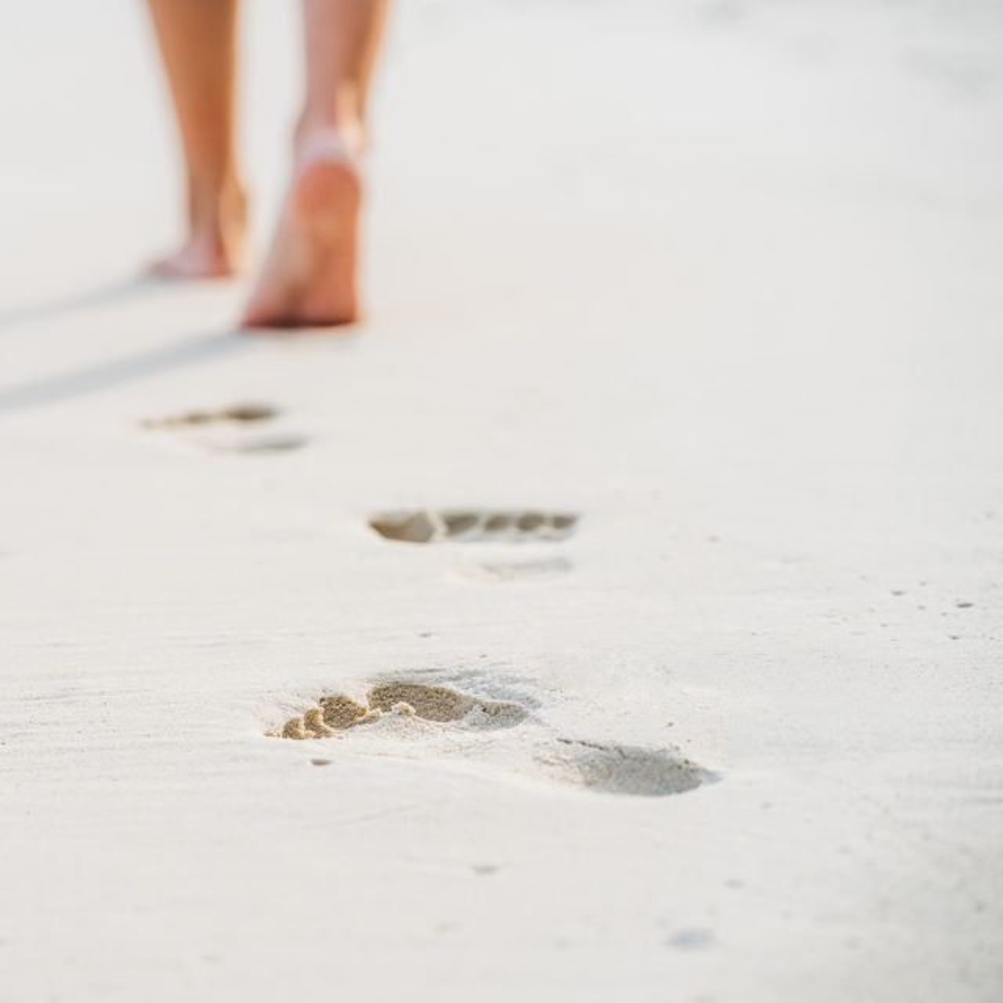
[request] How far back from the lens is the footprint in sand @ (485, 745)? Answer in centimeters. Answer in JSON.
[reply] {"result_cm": 115.8}
